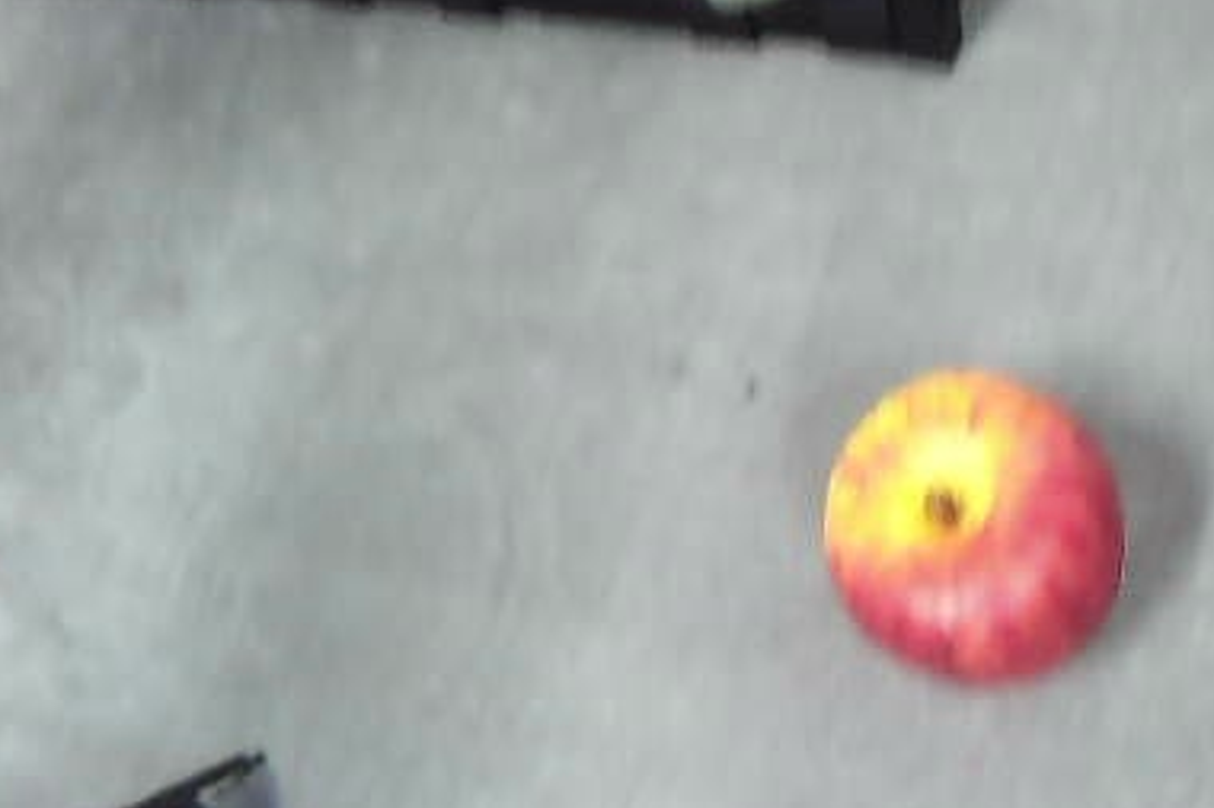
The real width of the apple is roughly 6.8 cm.
